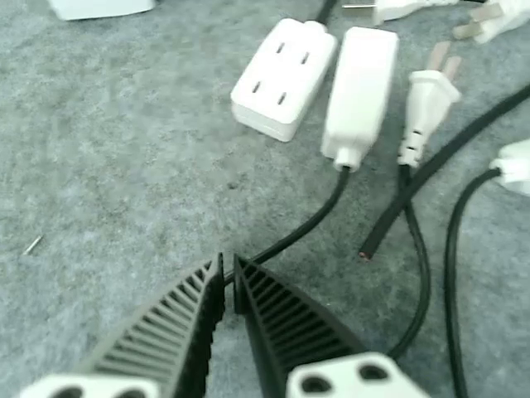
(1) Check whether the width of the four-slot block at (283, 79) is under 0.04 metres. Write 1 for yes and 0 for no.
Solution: 1
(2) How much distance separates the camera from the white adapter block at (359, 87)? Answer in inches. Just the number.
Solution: 5.0
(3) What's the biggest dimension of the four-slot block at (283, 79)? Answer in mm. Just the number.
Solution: 49
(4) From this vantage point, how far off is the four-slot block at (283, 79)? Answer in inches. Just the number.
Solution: 5.6
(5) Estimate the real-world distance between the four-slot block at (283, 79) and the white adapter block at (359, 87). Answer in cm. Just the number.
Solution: 2.9
